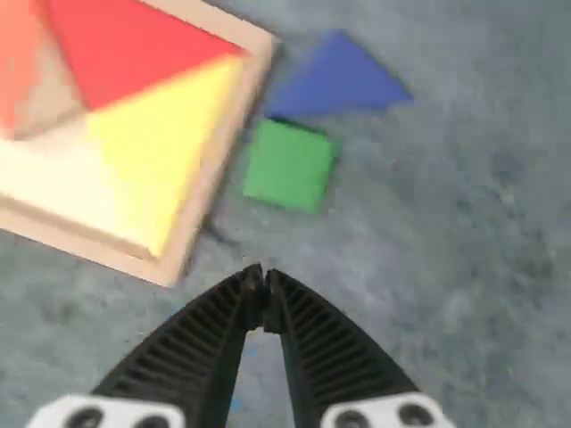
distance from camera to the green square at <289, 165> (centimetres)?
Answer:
17.9
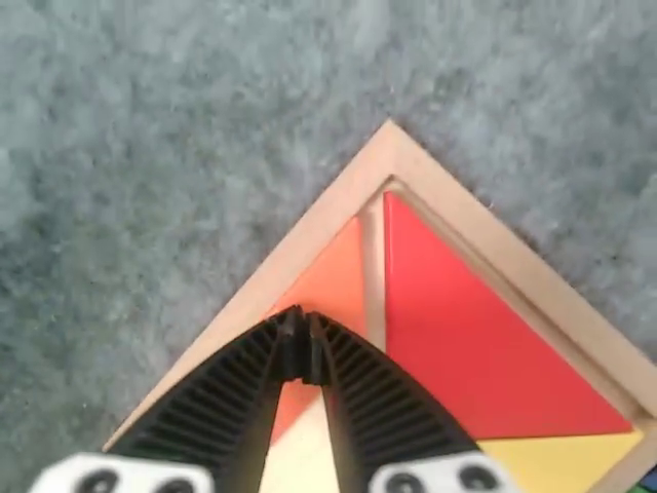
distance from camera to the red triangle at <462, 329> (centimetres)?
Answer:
12.5
